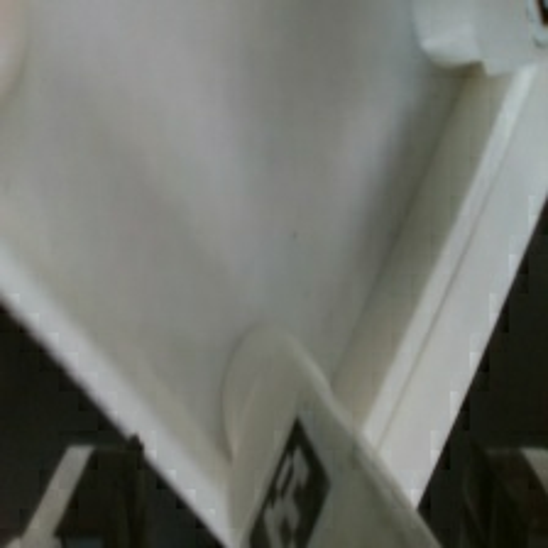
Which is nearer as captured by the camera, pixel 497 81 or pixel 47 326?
pixel 47 326

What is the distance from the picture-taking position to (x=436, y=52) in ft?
0.48

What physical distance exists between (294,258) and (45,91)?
0.09m

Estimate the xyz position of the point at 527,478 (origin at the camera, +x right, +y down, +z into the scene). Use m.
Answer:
(0.047, 0.022, 0.073)

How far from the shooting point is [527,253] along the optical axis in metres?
0.18

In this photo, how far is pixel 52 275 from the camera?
0.11 metres

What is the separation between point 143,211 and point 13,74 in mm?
42

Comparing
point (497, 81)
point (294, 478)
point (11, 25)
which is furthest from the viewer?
point (497, 81)

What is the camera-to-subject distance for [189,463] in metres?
0.11

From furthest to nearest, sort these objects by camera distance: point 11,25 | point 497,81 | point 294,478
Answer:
point 497,81
point 11,25
point 294,478

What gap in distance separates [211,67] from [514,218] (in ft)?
0.36

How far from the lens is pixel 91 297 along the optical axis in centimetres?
12.5

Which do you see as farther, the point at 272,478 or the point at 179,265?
the point at 179,265

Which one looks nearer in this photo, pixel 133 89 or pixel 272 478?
pixel 272 478

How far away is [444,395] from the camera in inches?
5.25

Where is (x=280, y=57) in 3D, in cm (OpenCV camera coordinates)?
(0.1, -4.2, 13.6)

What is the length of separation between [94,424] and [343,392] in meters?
0.09

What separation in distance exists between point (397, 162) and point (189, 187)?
0.08m

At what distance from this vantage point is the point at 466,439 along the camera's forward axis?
6.89 inches

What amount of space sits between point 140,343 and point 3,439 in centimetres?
4.4

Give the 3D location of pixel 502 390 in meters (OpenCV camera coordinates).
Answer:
(0.104, 0.031, 0.179)

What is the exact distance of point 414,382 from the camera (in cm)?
13.1

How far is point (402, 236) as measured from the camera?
0.502 feet
